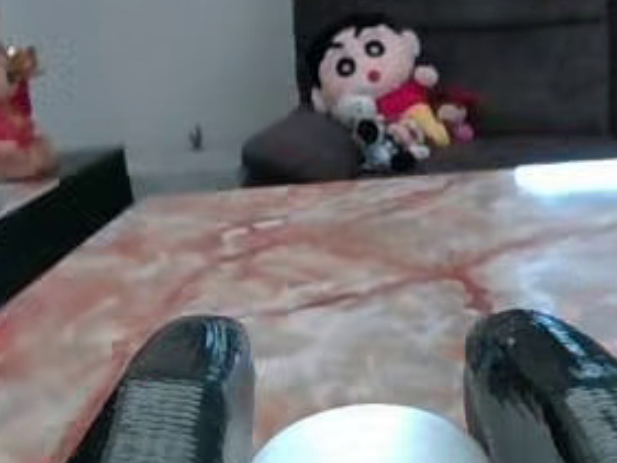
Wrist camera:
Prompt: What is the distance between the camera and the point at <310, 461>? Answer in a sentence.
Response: The range from the camera to the point at <310, 461> is 0.093 m.

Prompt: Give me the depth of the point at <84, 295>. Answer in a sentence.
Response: As far as I can tell, the point at <84, 295> is 0.669 m from the camera.

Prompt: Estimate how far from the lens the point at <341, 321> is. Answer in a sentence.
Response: The camera depth at the point at <341, 321> is 0.555 m.

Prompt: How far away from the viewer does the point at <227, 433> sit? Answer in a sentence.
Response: The camera's distance to the point at <227, 433> comes out to 0.074 m.

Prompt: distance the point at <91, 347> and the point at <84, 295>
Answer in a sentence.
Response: Measured point to point, the point at <91, 347> and the point at <84, 295> are 0.113 m apart.

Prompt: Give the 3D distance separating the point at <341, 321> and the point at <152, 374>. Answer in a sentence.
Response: Measured in 3D, the distance from the point at <341, 321> to the point at <152, 374> is 0.478 m.

